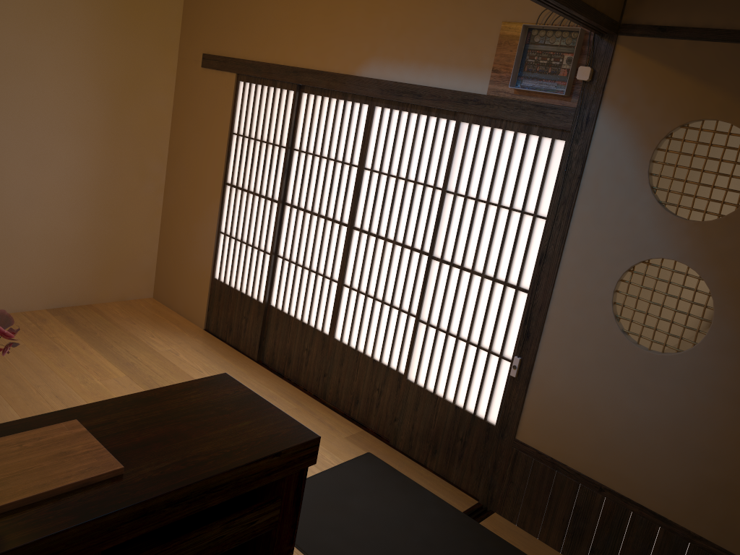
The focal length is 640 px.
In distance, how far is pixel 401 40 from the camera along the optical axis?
12.0 feet

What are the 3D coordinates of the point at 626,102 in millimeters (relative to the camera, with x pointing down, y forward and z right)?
(-690, 2836, 1134)

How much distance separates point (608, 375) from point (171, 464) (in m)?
2.07

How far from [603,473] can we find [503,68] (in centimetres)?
202

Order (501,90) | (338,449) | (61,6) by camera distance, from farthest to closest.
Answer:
(61,6) → (338,449) → (501,90)

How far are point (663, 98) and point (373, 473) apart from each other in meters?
2.38

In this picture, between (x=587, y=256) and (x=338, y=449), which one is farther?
(x=338, y=449)

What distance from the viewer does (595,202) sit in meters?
2.95

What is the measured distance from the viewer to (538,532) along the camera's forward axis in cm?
323

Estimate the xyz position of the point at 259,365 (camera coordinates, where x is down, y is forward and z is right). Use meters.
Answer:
(0.77, 4.65, -0.80)

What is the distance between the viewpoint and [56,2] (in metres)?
4.39

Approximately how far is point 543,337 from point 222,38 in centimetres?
323

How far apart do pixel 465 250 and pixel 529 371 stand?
0.71 meters

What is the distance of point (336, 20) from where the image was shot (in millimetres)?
3971

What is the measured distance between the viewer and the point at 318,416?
13.3 ft

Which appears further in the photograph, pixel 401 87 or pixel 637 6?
pixel 401 87

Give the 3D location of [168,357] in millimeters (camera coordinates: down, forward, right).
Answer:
(693, 4513, -1418)

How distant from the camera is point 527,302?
323 centimetres

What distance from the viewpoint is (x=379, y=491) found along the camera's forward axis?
338 centimetres

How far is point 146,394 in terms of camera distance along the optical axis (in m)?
1.98

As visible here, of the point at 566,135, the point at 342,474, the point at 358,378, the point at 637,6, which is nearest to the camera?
the point at 637,6

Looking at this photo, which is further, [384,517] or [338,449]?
[338,449]

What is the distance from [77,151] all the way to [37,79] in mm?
570
